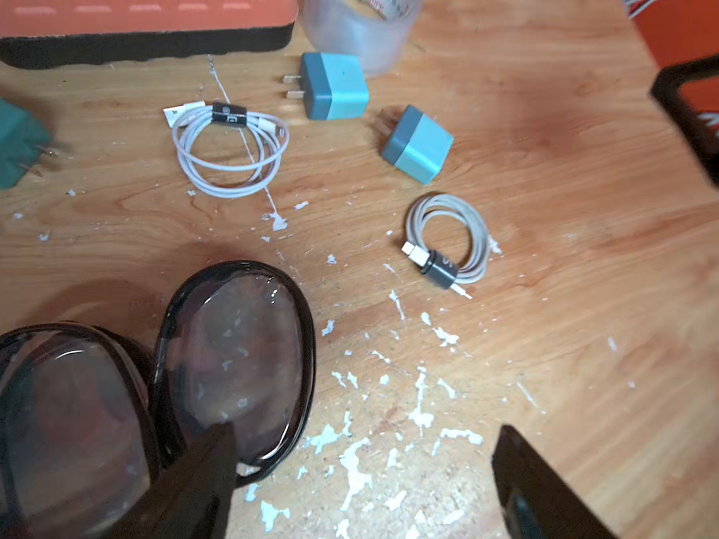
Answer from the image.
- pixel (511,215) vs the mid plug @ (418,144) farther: Pixel (511,215).
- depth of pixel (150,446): 152 millimeters.
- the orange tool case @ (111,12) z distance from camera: 187 millimeters.
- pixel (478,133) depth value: 300 millimeters.
